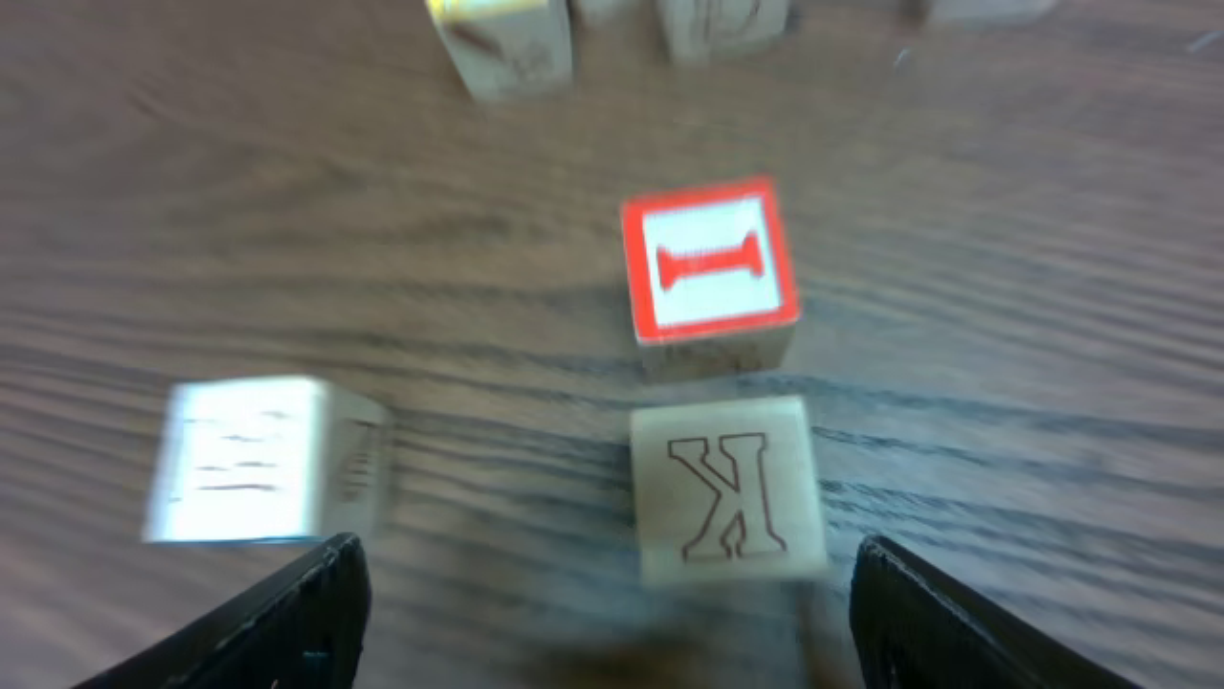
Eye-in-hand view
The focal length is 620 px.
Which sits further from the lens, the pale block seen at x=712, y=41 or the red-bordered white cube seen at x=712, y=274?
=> the pale block
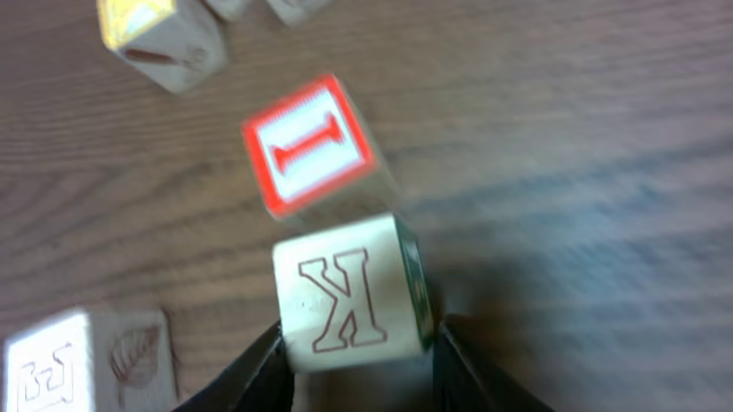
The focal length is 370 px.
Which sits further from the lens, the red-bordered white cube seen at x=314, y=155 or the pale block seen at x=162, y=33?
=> the pale block
